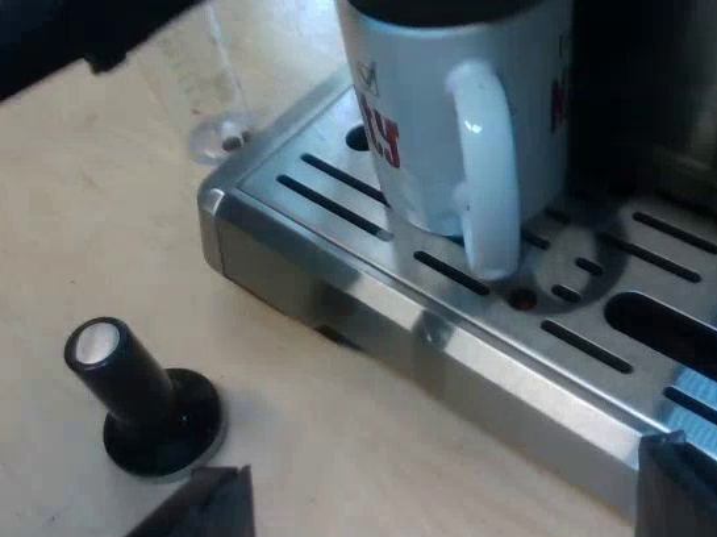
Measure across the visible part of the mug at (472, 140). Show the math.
True span ~ 7.5 cm
Edge pixels: (367, 140), (566, 140)
Span in the image = 566 - 367 = 199 px
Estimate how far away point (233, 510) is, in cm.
10.6
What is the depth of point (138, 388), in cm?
31.3
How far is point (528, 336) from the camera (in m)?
0.29
